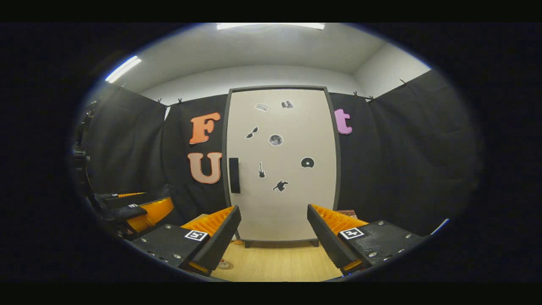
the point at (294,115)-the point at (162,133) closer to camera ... the point at (294,115)
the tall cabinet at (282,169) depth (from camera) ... 540 mm
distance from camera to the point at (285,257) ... 485 mm
